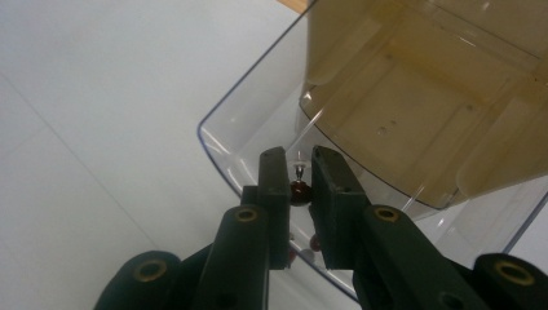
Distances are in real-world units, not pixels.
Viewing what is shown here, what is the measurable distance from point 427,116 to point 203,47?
25.8cm

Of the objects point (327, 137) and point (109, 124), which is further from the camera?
point (109, 124)

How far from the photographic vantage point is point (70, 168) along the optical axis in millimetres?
280

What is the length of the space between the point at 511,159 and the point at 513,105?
0.05m

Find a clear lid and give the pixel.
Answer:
[259,137]

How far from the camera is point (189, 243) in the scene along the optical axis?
0.25 meters

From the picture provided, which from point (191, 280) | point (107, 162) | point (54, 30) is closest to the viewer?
point (191, 280)

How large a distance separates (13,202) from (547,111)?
1.426ft

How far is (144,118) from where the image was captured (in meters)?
0.30

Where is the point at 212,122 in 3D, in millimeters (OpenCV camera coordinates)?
(-59, -32, 274)

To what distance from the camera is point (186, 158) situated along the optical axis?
0.28 metres

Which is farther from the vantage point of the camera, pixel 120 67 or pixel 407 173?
pixel 120 67

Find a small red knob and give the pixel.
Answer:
(297, 190)

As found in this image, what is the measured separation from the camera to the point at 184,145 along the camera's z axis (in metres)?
0.29

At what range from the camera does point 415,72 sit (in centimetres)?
29.0

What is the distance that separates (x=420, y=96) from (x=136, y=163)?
293 mm

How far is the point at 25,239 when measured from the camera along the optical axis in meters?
0.26

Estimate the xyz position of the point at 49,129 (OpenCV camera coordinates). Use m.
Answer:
(-0.239, -0.027, 0.298)

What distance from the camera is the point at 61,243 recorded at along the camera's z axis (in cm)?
25.2
